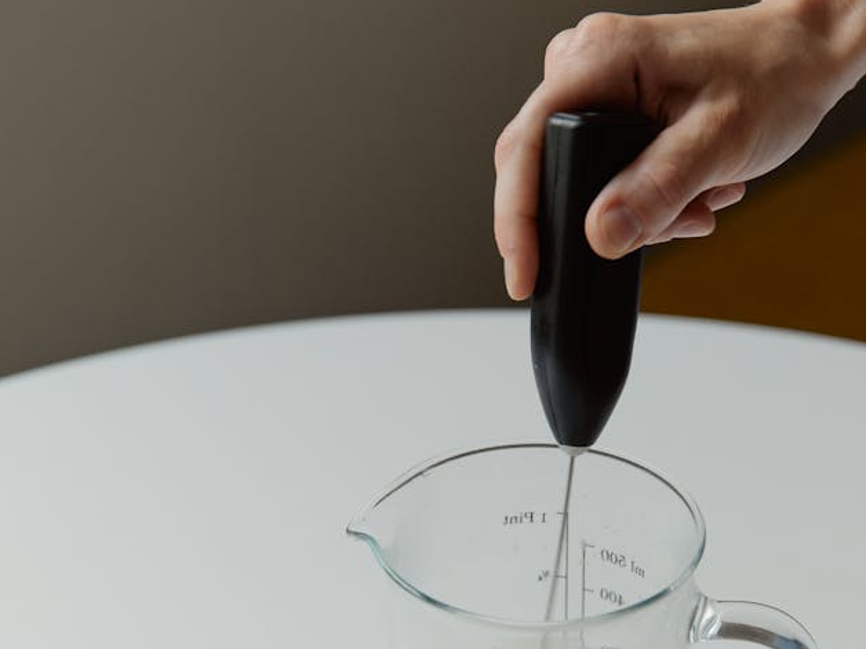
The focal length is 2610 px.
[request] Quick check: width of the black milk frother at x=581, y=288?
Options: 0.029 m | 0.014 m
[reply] 0.029 m
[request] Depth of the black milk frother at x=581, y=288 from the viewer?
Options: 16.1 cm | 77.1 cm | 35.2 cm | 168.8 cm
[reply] 77.1 cm
